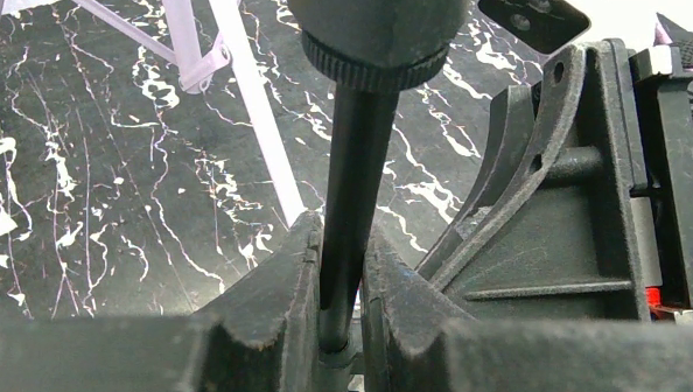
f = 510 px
[INFO] lens-to-pixel (680, 70) distance: 5.8 in.
[INFO] lens-to-pixel (173, 287) distance: 13.3 in.
[INFO] lens-to-pixel (594, 0) distance: 7.2 in.
[INFO] lens-to-pixel (501, 222) distance: 6.2 in.
